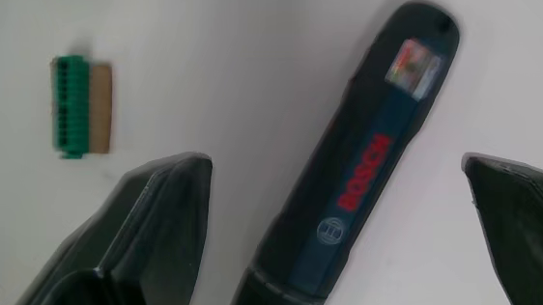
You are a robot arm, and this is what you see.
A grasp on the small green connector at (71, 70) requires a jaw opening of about 1.5 cm.
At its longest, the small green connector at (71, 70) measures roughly 4.8 cm.
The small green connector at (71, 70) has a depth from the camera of 17.5 cm.
